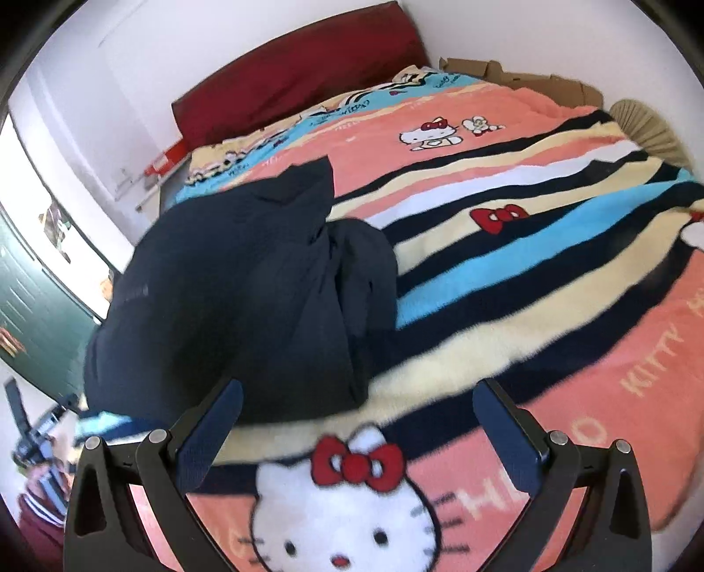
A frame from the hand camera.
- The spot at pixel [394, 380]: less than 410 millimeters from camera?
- yes
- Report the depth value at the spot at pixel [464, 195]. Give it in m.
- About 0.327 meters.
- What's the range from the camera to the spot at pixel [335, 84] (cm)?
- That's 109.0 centimeters.
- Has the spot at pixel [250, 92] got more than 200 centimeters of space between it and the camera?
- no
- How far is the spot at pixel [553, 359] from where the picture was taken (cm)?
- It's about 15.5 centimeters away.
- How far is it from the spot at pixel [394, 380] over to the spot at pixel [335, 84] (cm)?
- They're about 149.3 centimeters apart.
